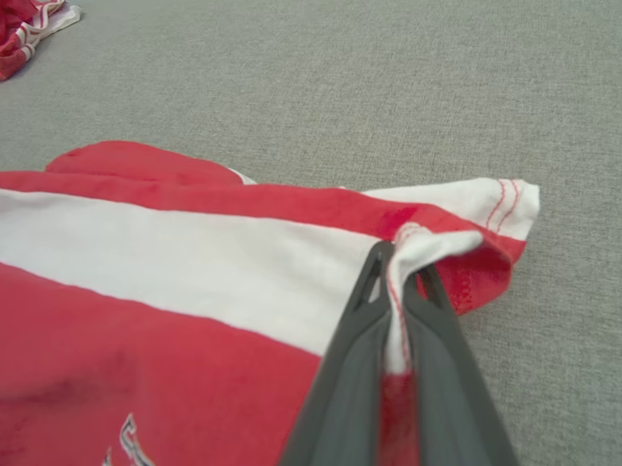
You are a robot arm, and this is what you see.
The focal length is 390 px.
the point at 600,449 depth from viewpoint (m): 0.114
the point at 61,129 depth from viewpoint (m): 0.313
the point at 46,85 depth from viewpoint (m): 0.368
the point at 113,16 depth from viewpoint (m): 0.437
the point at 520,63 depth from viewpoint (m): 0.212
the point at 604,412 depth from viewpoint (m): 0.118
